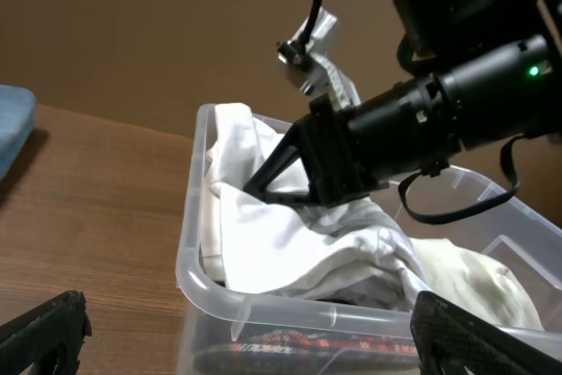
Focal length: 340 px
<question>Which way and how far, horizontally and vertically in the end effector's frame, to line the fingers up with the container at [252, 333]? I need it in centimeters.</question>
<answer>Right: 0.1 cm / down: 6.4 cm</answer>
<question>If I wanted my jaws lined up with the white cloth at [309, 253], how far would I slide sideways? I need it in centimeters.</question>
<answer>Right: 3.5 cm</answer>
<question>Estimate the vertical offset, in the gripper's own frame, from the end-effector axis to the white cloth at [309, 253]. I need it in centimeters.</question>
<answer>Down: 5.1 cm</answer>
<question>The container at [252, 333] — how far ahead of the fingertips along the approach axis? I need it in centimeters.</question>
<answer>~4.6 cm</answer>
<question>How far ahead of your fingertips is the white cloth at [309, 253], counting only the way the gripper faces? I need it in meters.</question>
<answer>~0.094 m</answer>
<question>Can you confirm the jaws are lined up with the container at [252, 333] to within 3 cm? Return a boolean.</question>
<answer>False</answer>
